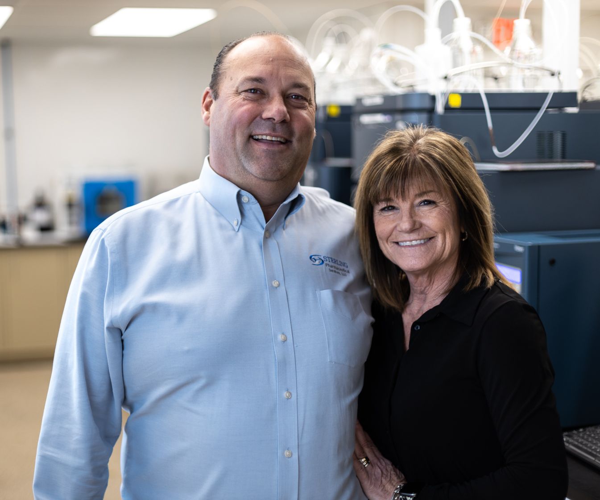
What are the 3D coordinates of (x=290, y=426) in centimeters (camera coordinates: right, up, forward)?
(-2, -35, 127)

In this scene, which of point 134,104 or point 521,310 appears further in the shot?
point 134,104

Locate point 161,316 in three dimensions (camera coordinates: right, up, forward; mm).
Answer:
(-270, -129, 1260)

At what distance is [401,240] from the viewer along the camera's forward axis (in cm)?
139

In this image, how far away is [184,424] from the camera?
126 centimetres

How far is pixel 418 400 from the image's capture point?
1.30 m

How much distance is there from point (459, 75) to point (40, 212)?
4.20 meters

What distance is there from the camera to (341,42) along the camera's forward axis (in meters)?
6.19

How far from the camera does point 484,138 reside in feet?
6.83

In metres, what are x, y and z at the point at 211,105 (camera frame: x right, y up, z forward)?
(-0.20, 0.33, 1.46)

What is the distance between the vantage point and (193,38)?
272 inches

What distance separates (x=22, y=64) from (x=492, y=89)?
6.06 meters

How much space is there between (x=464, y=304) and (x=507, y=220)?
679 mm

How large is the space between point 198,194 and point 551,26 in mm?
1583

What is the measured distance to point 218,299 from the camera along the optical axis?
1287 millimetres

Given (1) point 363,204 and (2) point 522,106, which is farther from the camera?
(2) point 522,106

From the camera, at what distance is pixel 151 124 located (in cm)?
761

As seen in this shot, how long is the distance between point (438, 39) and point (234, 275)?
5.46ft

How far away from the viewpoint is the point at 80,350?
1233mm

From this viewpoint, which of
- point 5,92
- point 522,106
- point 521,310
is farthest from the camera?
point 5,92

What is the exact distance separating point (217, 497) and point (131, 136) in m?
6.76

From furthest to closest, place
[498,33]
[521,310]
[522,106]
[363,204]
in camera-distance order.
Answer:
[498,33] → [522,106] → [363,204] → [521,310]

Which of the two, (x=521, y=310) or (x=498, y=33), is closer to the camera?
(x=521, y=310)
